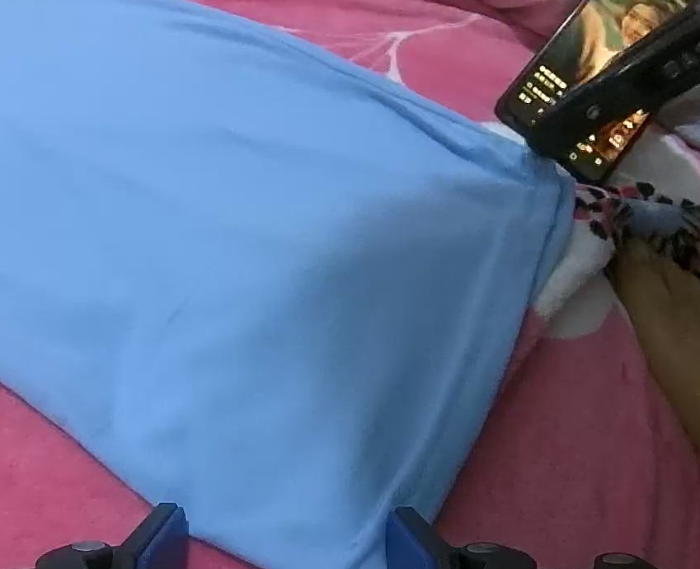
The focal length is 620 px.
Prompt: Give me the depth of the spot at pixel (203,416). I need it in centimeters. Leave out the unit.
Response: 17.0

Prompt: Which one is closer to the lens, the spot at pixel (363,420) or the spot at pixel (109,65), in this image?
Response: spot at pixel (363,420)

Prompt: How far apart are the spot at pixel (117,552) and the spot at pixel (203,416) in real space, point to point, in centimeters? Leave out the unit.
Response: 7.2

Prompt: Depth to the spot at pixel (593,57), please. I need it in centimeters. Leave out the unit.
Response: 33.1

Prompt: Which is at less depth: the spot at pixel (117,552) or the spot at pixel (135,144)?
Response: spot at pixel (117,552)

